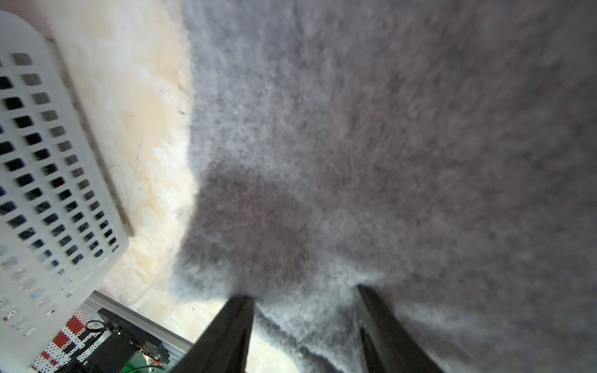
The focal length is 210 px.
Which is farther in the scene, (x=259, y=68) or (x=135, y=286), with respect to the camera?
(x=135, y=286)

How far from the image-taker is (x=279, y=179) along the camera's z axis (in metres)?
0.093

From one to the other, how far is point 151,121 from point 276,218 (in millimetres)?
90

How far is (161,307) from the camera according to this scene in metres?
0.307

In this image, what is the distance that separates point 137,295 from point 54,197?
0.836ft

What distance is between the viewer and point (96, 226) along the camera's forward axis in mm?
180

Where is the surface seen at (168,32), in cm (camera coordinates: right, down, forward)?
(-5.2, -5.7, 8.4)

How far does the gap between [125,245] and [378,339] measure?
25.7 centimetres

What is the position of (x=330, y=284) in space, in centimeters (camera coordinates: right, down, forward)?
(1.6, 4.4, 10.0)

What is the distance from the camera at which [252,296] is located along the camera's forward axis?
0.104 m

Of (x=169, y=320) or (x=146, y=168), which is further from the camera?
(x=169, y=320)

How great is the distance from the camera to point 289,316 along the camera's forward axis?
10.8 centimetres

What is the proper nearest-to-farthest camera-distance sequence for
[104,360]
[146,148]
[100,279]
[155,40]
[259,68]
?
[259,68]
[155,40]
[146,148]
[100,279]
[104,360]

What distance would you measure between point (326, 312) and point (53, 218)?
0.635 feet

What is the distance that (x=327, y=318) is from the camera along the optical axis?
10.4cm

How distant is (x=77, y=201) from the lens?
158 mm

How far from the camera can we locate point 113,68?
0.109m

